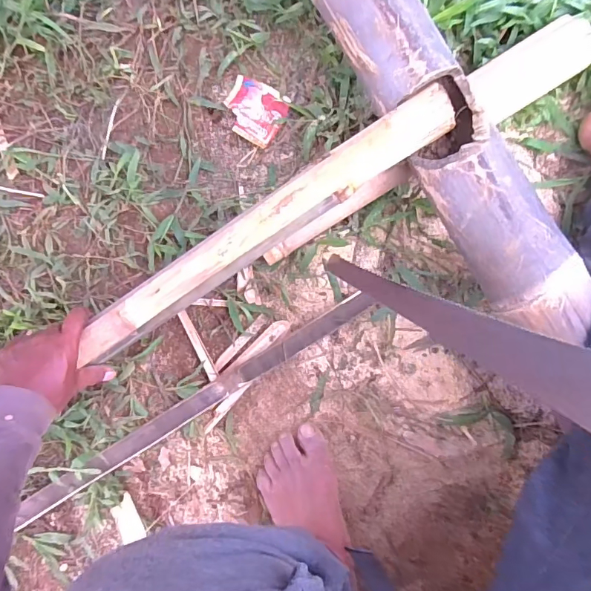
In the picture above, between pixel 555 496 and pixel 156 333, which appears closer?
pixel 555 496

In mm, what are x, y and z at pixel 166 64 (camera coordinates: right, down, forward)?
(-187, -335, 649)

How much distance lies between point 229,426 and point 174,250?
0.253 m

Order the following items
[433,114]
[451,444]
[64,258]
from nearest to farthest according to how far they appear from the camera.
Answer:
[433,114] < [451,444] < [64,258]

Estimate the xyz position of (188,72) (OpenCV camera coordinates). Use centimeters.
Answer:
(-15.5, -32.2, 64.5)

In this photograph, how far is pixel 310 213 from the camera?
491 mm

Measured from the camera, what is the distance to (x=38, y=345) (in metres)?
0.488

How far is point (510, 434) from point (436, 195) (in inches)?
12.16

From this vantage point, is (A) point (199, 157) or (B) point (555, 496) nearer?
(B) point (555, 496)

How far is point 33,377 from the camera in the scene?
0.460 meters

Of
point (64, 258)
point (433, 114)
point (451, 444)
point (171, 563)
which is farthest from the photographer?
point (64, 258)

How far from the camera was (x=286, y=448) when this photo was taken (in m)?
0.562

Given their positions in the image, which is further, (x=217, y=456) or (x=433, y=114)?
(x=217, y=456)

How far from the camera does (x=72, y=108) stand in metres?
0.660

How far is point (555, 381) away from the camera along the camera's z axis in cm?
33.0

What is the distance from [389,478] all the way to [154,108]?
24.07 inches

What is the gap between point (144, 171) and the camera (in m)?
0.631

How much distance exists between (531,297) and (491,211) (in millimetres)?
98

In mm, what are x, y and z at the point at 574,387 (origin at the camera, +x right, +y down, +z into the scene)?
(205, 68, 323)

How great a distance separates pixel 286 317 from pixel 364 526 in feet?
0.962

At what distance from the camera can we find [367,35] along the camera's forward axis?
486 mm

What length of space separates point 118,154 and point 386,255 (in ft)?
1.341

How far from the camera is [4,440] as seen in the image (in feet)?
1.246
